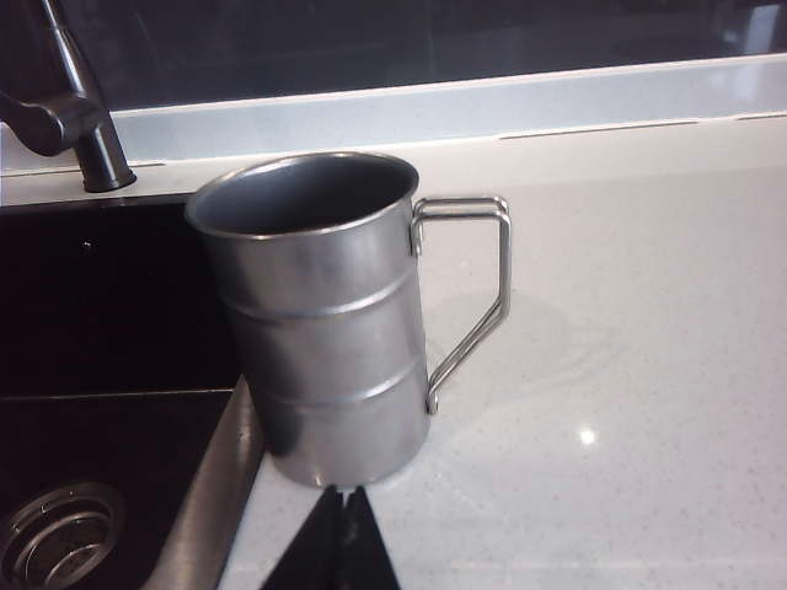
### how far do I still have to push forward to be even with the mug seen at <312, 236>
~0.08 m

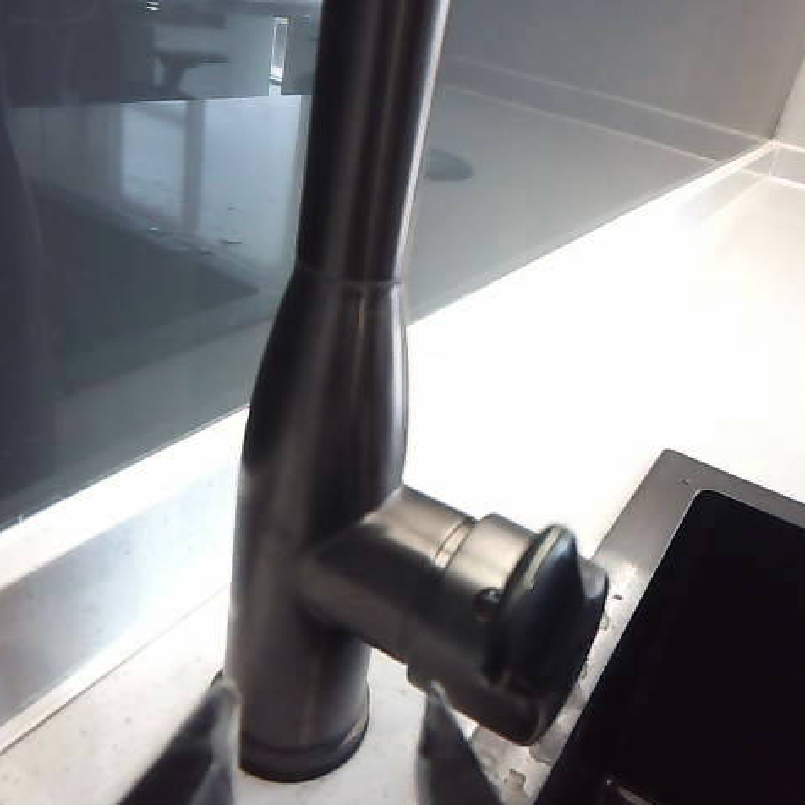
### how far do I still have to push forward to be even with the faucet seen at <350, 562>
~0.07 m

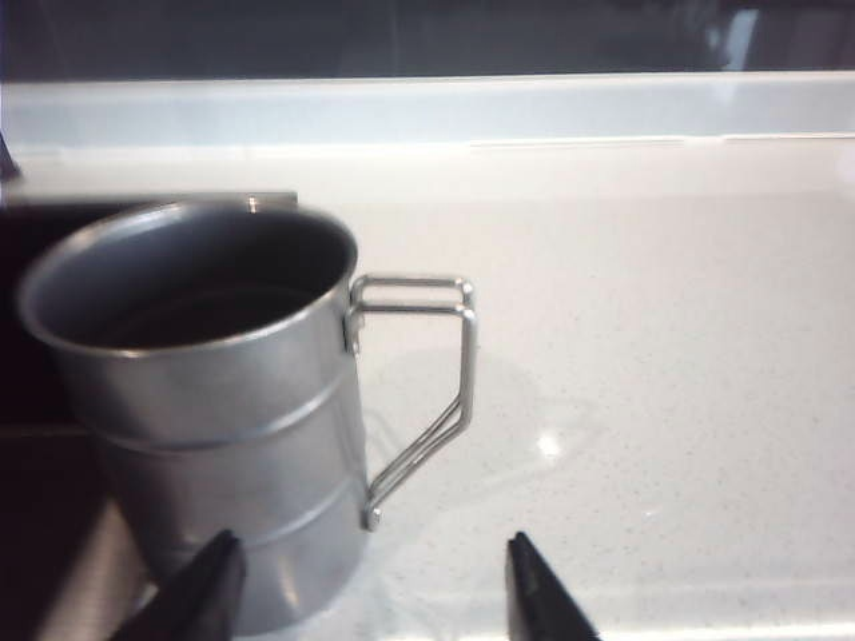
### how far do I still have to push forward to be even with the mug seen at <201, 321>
~0.10 m

